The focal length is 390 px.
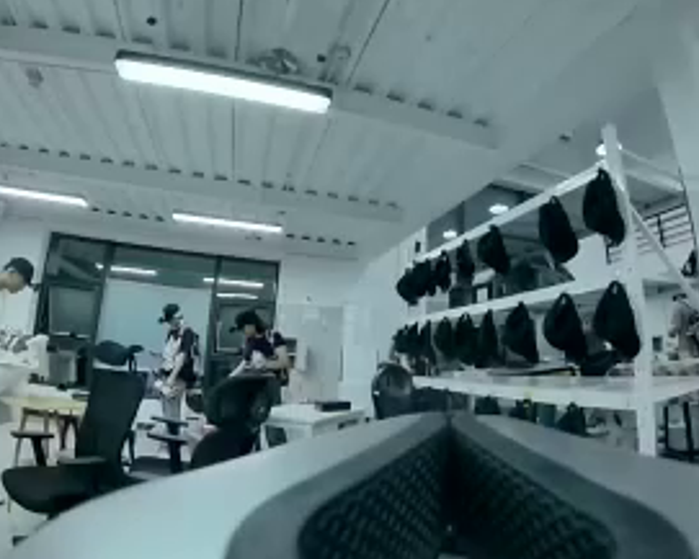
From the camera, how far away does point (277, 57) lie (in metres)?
1.689

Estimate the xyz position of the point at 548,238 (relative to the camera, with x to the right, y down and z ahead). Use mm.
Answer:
(792, -155, 1413)

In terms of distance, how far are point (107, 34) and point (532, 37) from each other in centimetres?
258.4

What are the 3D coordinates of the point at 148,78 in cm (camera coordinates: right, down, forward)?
(-113.5, -104.0, 189.8)

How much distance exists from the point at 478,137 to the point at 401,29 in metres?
1.092

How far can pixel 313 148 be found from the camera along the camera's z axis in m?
3.319

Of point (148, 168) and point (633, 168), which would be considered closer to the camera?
point (633, 168)

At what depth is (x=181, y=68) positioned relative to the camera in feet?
5.988

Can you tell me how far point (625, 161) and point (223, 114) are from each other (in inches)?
109.73

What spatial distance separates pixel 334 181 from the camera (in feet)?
12.970

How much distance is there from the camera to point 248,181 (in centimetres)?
407.3

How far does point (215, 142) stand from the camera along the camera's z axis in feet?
10.850

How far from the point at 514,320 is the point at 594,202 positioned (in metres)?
0.636

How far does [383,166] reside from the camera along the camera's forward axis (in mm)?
3549

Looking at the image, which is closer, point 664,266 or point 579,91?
point 664,266

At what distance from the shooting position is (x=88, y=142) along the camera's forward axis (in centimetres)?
337.8

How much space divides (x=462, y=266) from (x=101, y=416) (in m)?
2.159

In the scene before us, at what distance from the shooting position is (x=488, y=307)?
1864 millimetres

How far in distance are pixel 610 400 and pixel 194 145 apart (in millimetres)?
3590

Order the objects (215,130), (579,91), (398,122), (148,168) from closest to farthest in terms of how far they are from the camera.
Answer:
(579,91)
(398,122)
(215,130)
(148,168)

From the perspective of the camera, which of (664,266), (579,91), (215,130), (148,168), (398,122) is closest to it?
(664,266)

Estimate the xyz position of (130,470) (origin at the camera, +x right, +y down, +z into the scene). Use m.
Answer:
(-1.437, 1.235, 2.373)

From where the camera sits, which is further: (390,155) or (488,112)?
(390,155)
